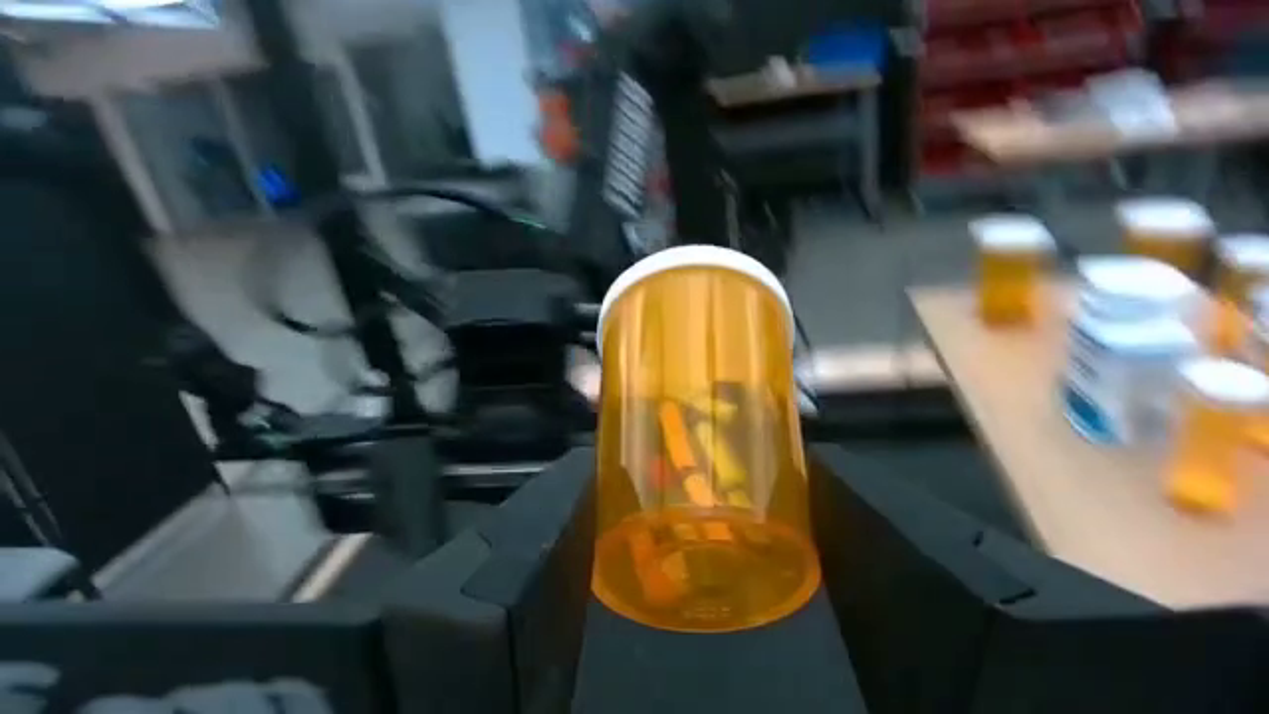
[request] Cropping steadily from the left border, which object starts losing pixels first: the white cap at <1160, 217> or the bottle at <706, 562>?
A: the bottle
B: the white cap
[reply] A
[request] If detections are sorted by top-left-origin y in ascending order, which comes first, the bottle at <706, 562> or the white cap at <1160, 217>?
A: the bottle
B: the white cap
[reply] B
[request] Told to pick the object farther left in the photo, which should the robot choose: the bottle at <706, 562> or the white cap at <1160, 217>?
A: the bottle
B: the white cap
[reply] A
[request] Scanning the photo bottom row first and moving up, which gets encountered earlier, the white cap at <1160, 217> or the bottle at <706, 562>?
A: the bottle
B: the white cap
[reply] A
